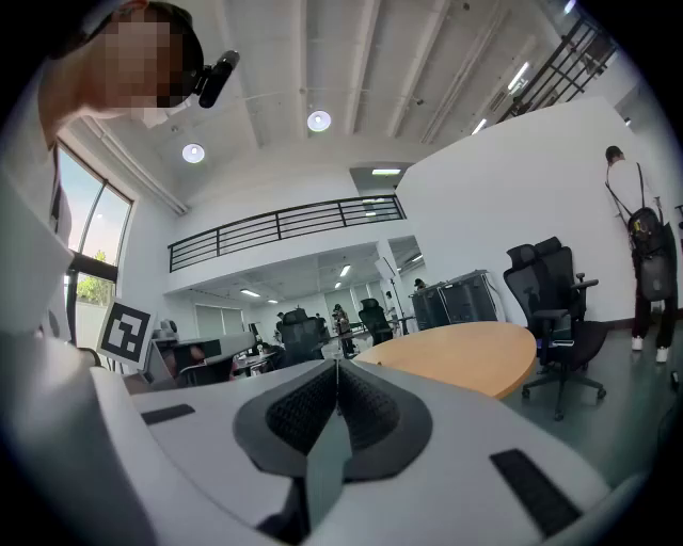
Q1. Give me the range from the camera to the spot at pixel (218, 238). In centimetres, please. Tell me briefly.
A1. In this image, the depth of the spot at pixel (218, 238) is roughly 335.8 centimetres.

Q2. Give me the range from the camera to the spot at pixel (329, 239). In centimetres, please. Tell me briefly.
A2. In this image, the depth of the spot at pixel (329, 239) is roughly 351.9 centimetres.

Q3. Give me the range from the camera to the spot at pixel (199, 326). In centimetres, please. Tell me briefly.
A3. In this image, the depth of the spot at pixel (199, 326) is roughly 386.3 centimetres.

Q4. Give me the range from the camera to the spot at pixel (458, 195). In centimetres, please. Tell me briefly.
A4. In this image, the depth of the spot at pixel (458, 195) is roughly 230.9 centimetres.

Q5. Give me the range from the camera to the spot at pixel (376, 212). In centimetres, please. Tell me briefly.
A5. In this image, the depth of the spot at pixel (376, 212) is roughly 414.8 centimetres.

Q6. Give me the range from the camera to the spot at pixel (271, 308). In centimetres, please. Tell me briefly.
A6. In this image, the depth of the spot at pixel (271, 308) is roughly 707.5 centimetres.

